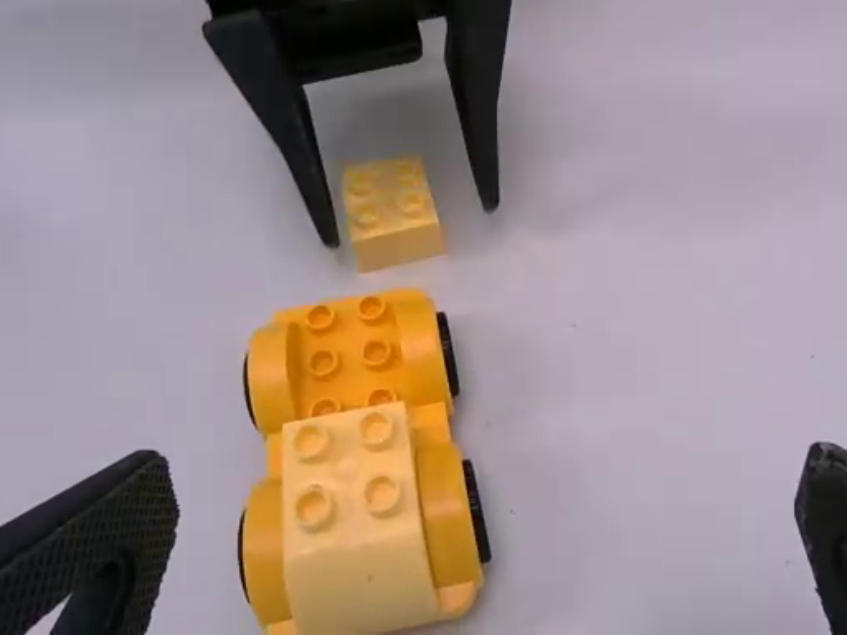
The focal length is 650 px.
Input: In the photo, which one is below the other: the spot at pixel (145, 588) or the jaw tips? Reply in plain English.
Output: The spot at pixel (145, 588) appears below the jaw tips in the photo.
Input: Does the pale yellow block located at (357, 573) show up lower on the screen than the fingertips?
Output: Yes.
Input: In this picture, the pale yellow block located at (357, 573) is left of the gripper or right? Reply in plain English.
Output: Left, judging by the image.
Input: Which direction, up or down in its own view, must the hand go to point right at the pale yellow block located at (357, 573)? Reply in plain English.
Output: Move the hand down.
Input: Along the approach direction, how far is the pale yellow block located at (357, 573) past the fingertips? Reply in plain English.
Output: I'd say 2.8 centimetres.
